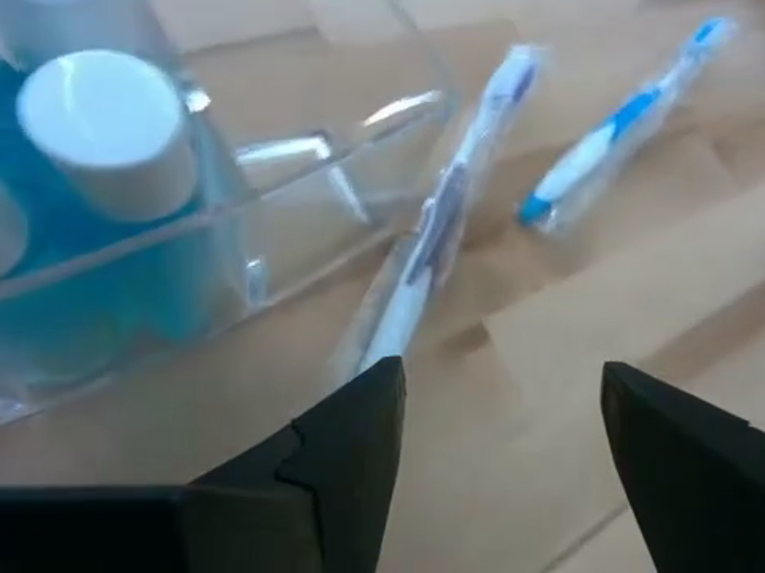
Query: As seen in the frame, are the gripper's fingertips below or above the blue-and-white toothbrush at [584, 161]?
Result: The gripper's fingertips appear below the blue-and-white toothbrush at [584, 161] in the frame.
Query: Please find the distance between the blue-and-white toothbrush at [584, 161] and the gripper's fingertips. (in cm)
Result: 15.2 cm in a straight line.
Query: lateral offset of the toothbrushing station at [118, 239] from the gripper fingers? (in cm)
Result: It's 7.2 cm left.
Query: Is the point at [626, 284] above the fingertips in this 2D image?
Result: Yes.
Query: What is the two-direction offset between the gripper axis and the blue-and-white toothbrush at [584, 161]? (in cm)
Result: It's 4.6 cm right and 3.1 cm up.
